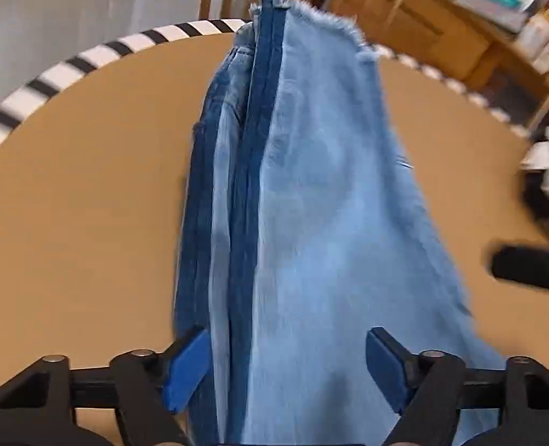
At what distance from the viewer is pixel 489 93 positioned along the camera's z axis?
923 millimetres

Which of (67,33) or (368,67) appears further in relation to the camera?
(67,33)

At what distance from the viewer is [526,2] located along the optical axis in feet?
2.667

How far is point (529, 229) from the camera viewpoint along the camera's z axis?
389 mm

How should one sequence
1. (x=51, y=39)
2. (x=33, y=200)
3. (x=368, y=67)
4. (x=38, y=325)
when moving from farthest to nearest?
(x=51, y=39) > (x=368, y=67) > (x=33, y=200) > (x=38, y=325)

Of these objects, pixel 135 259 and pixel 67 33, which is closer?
pixel 135 259

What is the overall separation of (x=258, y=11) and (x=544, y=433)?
1.028ft

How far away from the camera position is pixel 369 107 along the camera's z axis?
317 mm

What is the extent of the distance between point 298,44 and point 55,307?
240 millimetres

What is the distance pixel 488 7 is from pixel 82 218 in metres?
0.986

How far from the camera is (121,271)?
191mm

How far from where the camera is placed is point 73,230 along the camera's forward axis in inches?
7.68

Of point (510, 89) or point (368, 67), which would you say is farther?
point (510, 89)

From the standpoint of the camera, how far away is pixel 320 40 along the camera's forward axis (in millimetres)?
301

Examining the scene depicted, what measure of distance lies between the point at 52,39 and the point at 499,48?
1077mm

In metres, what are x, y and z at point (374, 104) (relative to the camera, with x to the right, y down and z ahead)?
(0.083, -0.100, 0.321)

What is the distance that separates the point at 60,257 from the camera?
0.601 ft

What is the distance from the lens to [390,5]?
2.989ft

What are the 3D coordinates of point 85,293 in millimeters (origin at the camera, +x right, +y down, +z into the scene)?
(-91, 33, 177)

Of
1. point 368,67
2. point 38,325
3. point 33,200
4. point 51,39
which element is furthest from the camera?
point 51,39

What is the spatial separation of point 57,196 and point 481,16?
993 millimetres

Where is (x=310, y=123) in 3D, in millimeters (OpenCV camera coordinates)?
(25, -69, 275)

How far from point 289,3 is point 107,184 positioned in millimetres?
194
